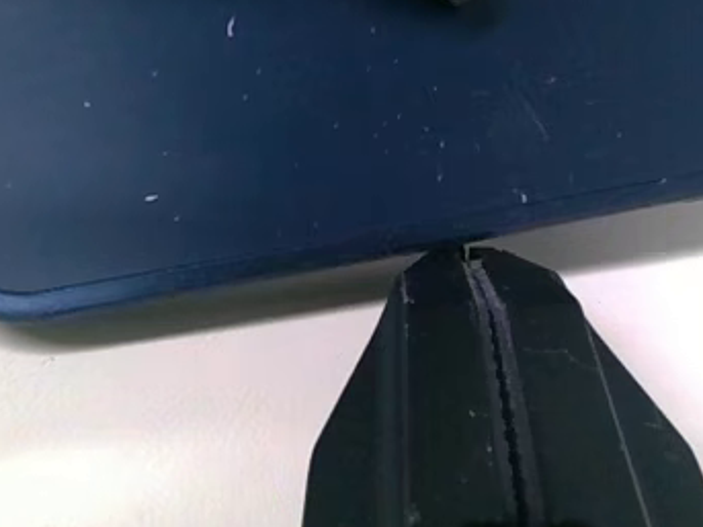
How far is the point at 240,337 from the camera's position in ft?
0.341

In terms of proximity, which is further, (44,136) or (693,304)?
(693,304)

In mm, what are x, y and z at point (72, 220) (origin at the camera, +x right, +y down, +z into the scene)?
(-28, -4, 83)

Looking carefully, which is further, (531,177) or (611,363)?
(531,177)

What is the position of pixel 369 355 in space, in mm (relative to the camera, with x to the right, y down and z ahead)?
(2, 8, 73)

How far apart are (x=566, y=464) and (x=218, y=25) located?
0.185 ft

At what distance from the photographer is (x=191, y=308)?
0.339ft

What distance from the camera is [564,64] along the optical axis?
96 millimetres

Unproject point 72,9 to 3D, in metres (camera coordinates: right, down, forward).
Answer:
(-0.028, -0.026, 0.082)

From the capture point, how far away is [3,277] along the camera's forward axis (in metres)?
0.083

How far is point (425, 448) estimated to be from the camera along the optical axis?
0.202 feet

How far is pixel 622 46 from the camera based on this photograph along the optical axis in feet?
0.321

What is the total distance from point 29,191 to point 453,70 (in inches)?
1.87

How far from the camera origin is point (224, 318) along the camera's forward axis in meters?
0.104

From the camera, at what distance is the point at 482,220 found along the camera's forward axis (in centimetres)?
9.4

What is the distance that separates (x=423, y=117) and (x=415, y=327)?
29 mm

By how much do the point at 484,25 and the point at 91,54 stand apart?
1.72 inches

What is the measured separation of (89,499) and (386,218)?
0.049 m

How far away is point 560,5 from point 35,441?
0.268 ft

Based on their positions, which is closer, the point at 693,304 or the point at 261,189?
the point at 261,189

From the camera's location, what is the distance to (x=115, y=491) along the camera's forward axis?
0.100 metres
